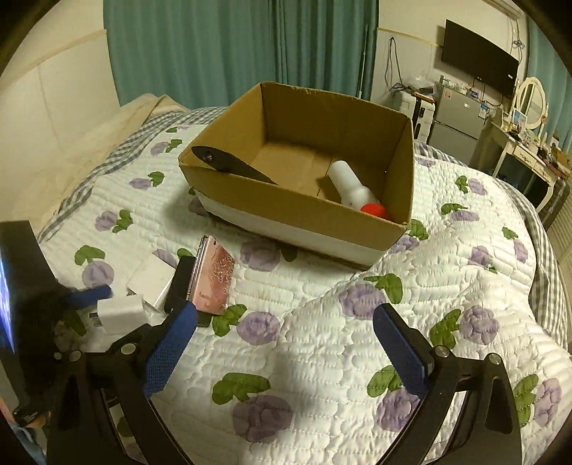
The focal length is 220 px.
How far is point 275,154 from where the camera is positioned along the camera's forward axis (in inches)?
13.14

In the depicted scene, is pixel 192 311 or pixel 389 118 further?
pixel 389 118

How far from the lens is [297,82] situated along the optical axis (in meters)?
1.75

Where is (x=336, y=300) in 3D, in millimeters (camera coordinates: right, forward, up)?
(51, 210, -61)

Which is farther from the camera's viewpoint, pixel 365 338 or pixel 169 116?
pixel 169 116

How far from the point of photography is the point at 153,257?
0.22 metres

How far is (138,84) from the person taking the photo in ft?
2.31

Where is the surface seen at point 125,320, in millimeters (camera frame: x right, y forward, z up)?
(-160, 167, -80)

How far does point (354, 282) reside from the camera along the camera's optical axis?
0.746ft

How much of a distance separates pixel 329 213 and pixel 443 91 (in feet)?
5.40

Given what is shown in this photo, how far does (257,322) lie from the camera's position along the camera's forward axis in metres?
0.21

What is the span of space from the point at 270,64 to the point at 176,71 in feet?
3.63

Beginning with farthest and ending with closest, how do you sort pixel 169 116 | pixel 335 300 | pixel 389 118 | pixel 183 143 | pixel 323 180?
pixel 169 116
pixel 183 143
pixel 323 180
pixel 389 118
pixel 335 300

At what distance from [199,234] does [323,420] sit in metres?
0.24

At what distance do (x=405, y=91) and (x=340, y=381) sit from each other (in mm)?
1779

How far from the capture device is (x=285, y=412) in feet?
0.43

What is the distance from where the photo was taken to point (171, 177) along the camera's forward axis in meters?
0.32

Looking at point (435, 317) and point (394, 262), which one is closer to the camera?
point (435, 317)

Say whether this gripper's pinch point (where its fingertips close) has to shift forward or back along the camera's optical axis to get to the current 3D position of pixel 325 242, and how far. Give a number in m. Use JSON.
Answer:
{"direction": "forward", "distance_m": 0.078}

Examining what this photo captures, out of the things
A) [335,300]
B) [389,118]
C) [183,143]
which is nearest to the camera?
[335,300]

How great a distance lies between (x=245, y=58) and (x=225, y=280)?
179.2cm

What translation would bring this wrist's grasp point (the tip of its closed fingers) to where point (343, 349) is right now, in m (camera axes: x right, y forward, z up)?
(0.050, 0.046, -0.061)

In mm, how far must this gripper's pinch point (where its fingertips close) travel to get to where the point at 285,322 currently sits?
94

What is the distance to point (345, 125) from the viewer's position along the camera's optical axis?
280 millimetres

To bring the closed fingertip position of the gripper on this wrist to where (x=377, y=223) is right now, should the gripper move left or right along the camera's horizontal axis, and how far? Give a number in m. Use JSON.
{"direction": "right", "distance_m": 0.069}

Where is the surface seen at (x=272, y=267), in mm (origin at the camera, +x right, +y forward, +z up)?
(-14, 241, -30)

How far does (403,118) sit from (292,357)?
1.003 ft
